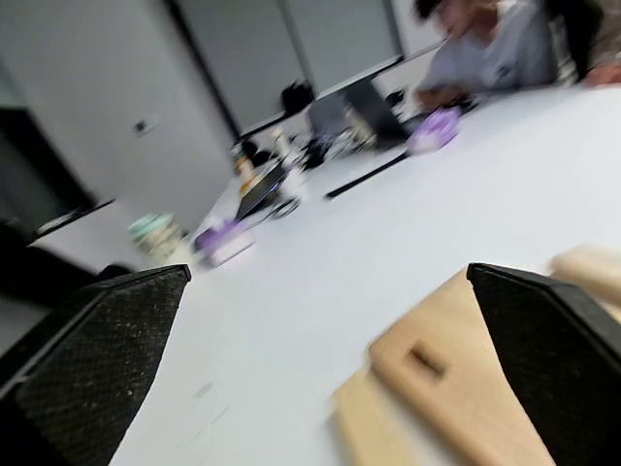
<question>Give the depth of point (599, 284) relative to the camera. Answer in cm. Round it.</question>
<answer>Approx. 22 cm.</answer>
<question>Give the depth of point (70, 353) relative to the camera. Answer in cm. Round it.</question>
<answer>Approx. 5 cm.</answer>
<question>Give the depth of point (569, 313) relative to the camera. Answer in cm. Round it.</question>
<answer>Approx. 6 cm.</answer>
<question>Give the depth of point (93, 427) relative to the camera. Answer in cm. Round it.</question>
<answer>Approx. 6 cm.</answer>
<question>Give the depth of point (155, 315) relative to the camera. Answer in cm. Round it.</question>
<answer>Approx. 8 cm.</answer>
